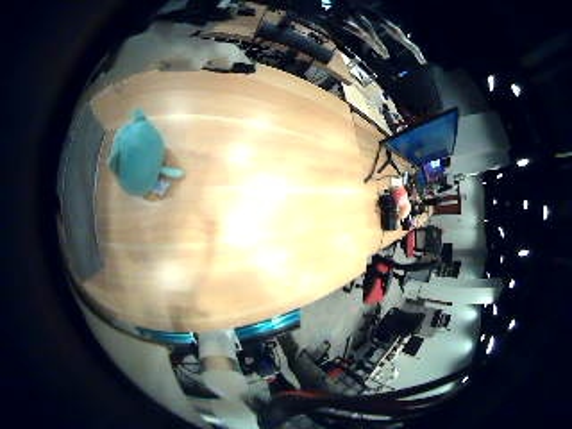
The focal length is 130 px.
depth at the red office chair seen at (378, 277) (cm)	90.8
